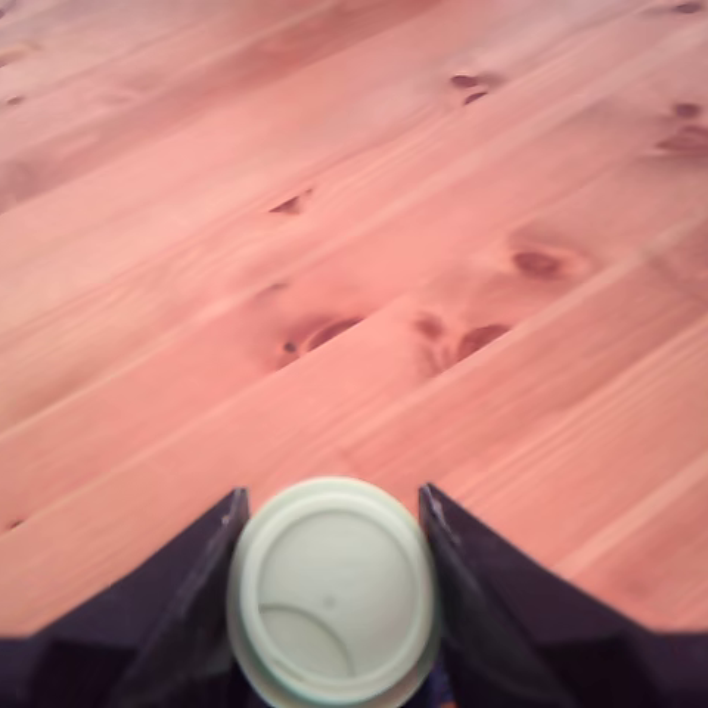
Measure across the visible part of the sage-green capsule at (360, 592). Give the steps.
Real size ≈ 3.3 cm
Opposite edges: (227, 592), (435, 592)
Size in the image = 435 − 227 = 208 px
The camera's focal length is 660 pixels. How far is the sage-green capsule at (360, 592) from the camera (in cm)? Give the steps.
Depth = focal length × real size / size in the image = 660 × 3.3 / 208 = 10.5 cm
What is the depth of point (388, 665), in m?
0.102
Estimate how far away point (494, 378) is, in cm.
30.9
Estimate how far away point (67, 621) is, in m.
0.082
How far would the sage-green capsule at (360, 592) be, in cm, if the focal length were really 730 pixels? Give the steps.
Depth = focal length × real size / size in the image = 730 × 3.3 / 208 = 11.6 cm
